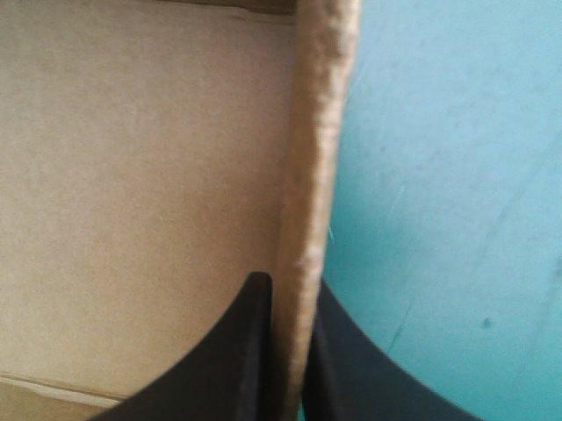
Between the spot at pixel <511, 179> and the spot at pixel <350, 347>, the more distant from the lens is the spot at pixel <511, 179>.
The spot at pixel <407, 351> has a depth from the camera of 188mm.
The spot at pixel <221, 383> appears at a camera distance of 69mm.
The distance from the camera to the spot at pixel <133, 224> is 186mm.
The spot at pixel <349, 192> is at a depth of 184mm.
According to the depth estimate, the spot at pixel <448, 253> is 182mm from the camera.
